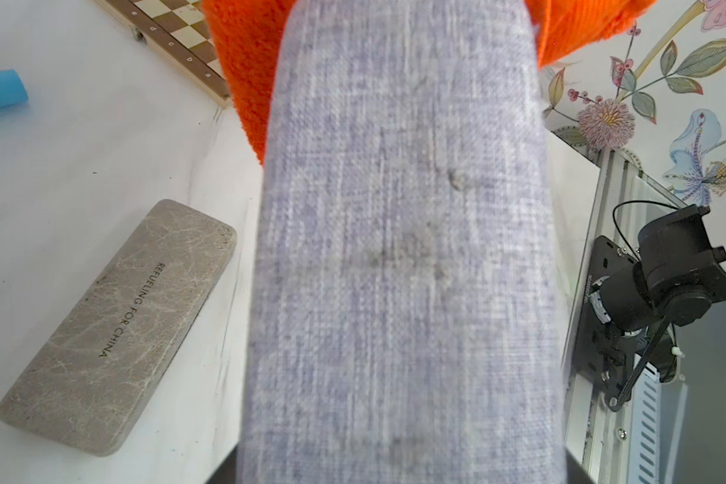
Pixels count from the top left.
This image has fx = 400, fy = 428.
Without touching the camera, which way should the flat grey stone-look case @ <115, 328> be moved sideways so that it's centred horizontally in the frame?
Right.
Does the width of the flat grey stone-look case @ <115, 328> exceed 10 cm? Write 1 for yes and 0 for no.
0
